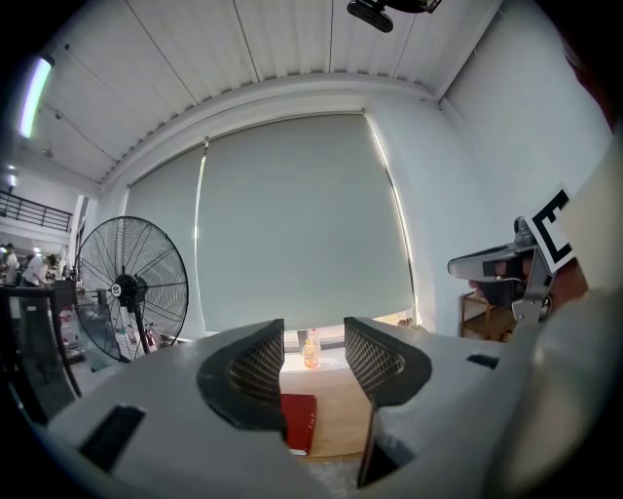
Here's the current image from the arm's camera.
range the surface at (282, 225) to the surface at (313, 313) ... 677 mm
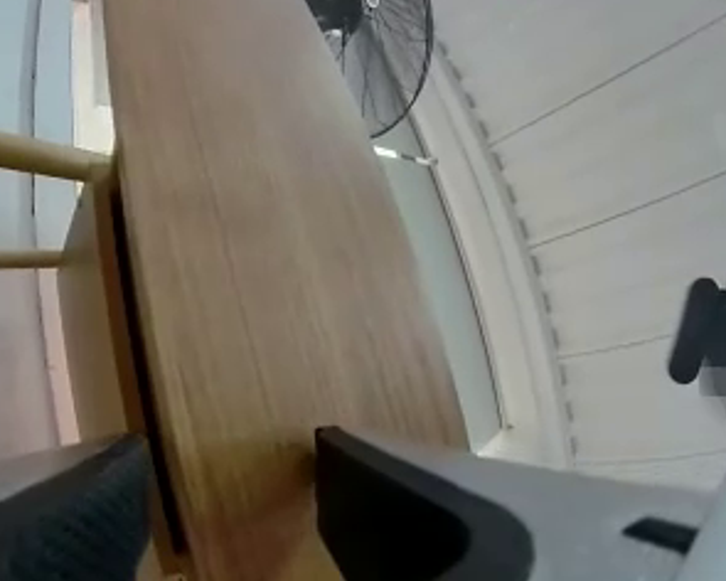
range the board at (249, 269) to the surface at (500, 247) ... 2509 mm
